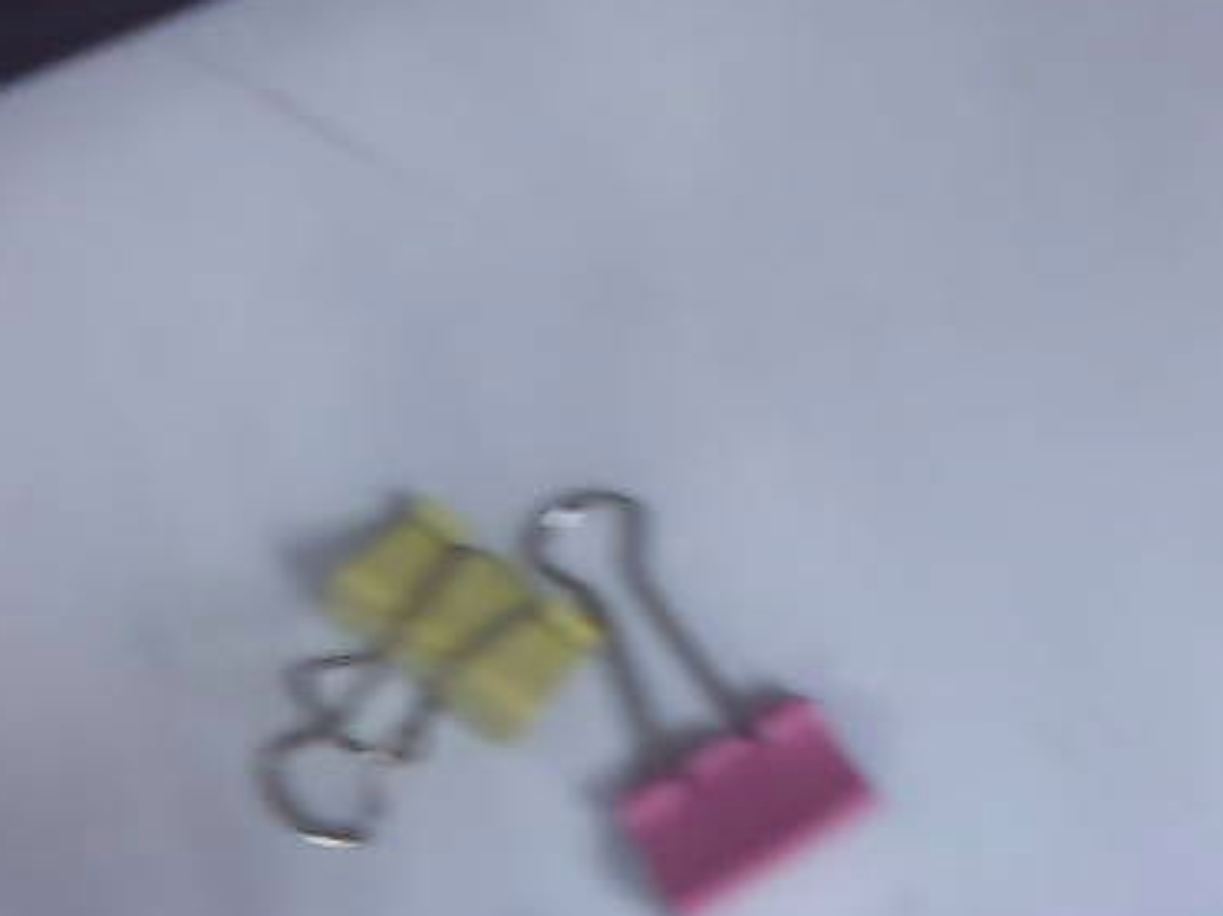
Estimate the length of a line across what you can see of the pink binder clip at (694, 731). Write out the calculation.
Actual size: about 4.7 cm
Edges: (551, 501), (776, 862)
Size in the image = sqrt((776 - 551)^2 + (862 - 501)^2) = 425 px
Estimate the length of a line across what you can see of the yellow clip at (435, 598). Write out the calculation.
Actual size: about 2.5 cm
Edges: (371, 548), (553, 690)
Size in the image = sqrt((553 - 371)^2 + (690 - 548)^2) = 231 px
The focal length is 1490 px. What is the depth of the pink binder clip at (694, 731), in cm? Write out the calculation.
Distance from the camera = focal length * actual size / size in the image = 1490 * 4.7 / 425 = 16.5 cm
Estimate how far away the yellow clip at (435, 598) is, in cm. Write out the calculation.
Distance from the camera = focal length * actual size / size in the image = 1490 * 2.5 / 231 = 16.1 cm
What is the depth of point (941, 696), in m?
0.174
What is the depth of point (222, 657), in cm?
16.1
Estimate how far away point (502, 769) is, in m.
0.164
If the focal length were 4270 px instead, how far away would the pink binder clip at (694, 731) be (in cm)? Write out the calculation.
Distance from the camera = focal length * actual size / size in the image = 4270 * 4.7 / 425 = 47.2 cm
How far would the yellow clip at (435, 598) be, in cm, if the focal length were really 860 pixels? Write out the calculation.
Distance from the camera = focal length * actual size / size in the image = 860 * 2.5 / 231 = 9.3 cm
